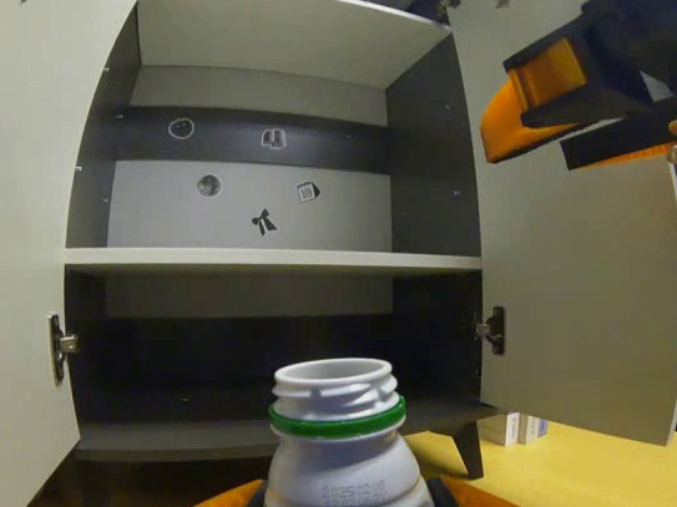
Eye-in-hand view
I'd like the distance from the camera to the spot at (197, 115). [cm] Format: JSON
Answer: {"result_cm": 65.2}
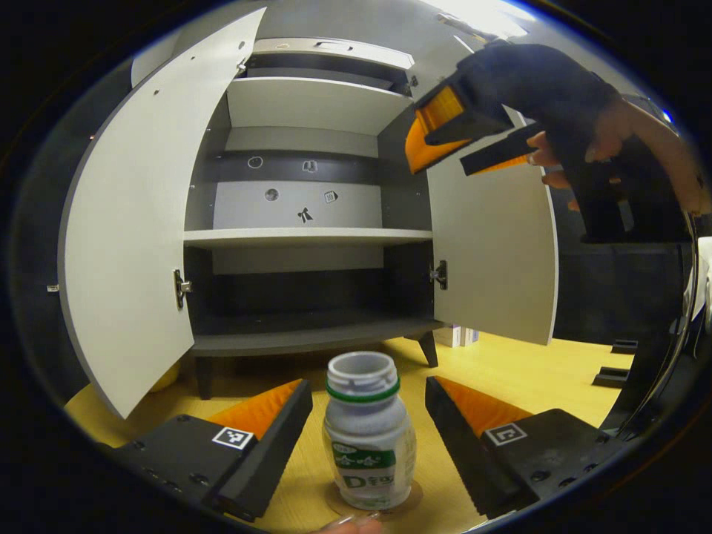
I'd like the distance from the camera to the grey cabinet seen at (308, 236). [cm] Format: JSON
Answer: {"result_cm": 39.5}
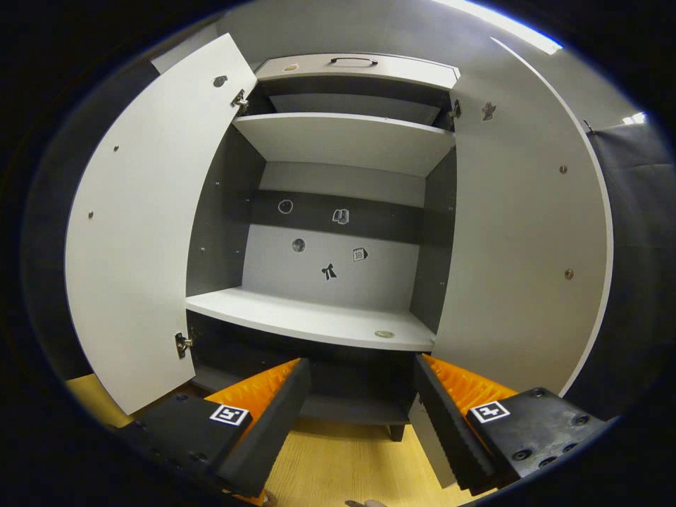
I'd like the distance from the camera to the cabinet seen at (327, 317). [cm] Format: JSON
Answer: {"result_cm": 45.0}
